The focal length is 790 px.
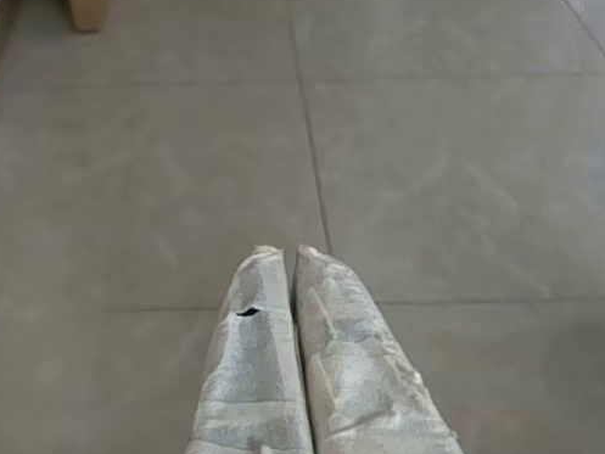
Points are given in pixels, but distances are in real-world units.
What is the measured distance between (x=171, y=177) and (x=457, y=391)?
58.3 cm

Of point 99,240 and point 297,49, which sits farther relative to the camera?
point 297,49

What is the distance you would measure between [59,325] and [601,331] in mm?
712

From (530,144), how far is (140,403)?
825 millimetres

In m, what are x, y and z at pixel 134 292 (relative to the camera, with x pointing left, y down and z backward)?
(0.234, 0.092, -1.076)

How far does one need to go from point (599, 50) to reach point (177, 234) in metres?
0.98

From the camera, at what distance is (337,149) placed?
1371 mm

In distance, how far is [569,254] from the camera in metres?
1.19

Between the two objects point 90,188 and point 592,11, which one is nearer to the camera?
point 90,188

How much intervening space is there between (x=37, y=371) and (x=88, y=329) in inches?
3.63

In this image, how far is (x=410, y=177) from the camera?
1.32 meters

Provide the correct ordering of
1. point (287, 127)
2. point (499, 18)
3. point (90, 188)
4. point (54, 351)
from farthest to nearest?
point (499, 18), point (287, 127), point (90, 188), point (54, 351)

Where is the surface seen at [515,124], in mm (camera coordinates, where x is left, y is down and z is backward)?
(-364, -172, -1454)

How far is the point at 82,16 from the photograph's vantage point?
1.65 m

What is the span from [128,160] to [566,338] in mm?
732

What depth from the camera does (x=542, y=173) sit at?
4.409ft

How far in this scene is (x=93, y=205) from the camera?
122.3cm

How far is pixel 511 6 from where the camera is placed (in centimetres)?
183.4

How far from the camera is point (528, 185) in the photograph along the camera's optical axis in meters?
1.32

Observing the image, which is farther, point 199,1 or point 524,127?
point 199,1

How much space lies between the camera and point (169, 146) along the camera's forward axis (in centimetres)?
135.8

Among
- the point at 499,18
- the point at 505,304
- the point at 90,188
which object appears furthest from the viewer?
the point at 499,18

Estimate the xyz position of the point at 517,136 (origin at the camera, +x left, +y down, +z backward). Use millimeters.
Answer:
(-362, -149, -1426)
